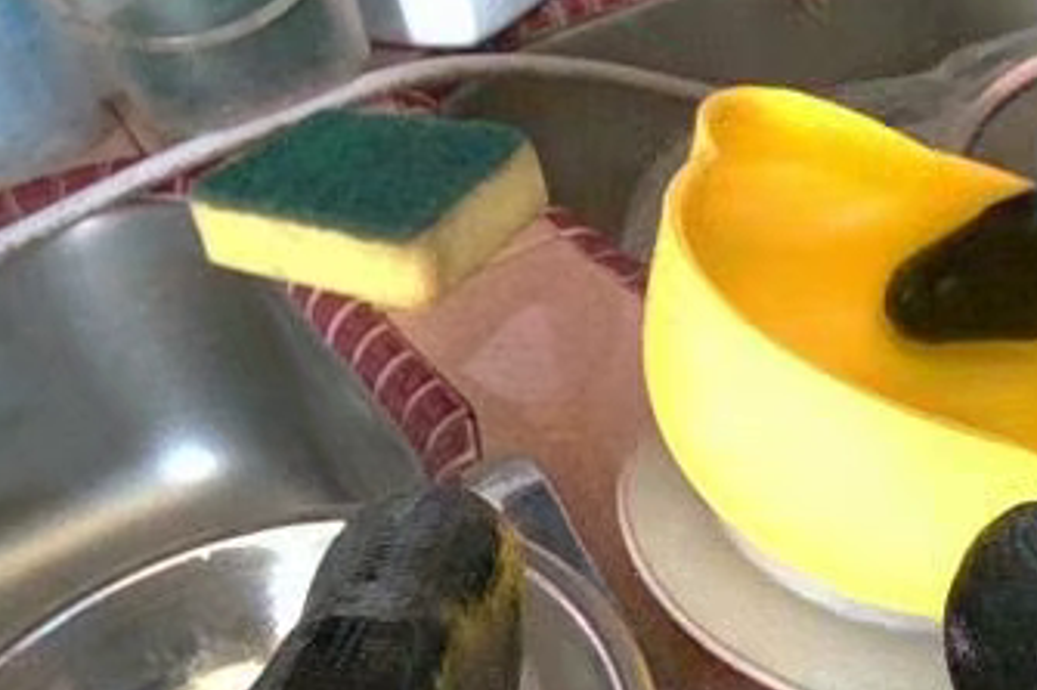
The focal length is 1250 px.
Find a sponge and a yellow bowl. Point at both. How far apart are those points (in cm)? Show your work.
Sponge: pixel (373, 208), depth ~ 38.3 cm
Yellow bowl: pixel (862, 450), depth ~ 19.3 cm
Offset in the image plane ~ 14.0 cm
Depth offset = 38.3 - 19.3 = 19.0 cm
Total distance = sqrt(offset in the image plane**2 + depth offset**2) = sqrt(14.0**2 + 19.0**2) = 23.6 cm
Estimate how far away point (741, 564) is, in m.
0.254
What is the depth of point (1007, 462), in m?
0.187
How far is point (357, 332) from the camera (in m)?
0.388
